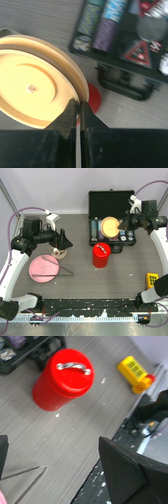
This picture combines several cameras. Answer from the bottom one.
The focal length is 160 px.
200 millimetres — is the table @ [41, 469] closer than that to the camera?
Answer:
No
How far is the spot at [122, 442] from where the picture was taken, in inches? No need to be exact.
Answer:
I'd say 23 inches.
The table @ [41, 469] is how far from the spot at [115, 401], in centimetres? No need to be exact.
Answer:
My estimate is 36 centimetres.
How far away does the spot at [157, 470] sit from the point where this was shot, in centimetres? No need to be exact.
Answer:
It's 7 centimetres away.
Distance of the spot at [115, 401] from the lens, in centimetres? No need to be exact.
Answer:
Its depth is about 61 centimetres.
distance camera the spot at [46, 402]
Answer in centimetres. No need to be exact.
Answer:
40 centimetres, roughly.
